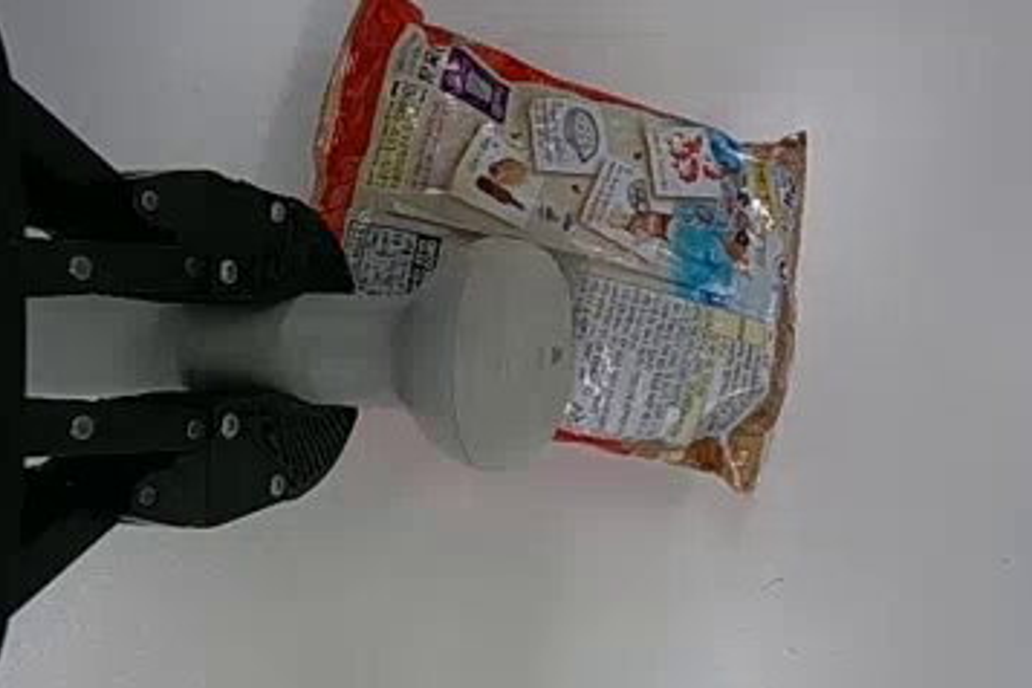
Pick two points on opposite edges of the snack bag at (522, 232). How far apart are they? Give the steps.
Actual size ≈ 20.6 cm
Edge pixels: (318, 163), (792, 323)
Apparent size = √((792 − 318)² + (323 − 163)²) = 500 px
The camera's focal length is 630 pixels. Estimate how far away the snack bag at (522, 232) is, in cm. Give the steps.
Distance = focal length × actual size ÷ apparent size = 630 × 20.6 ÷ 500 = 26.0 cm
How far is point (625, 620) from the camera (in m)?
0.276
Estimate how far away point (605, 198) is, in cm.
25.1
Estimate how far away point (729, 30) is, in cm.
34.3
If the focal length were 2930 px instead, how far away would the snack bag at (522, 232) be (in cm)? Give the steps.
Distance = focal length × actual size ÷ apparent size = 2930 × 20.6 ÷ 500 = 120.7 cm
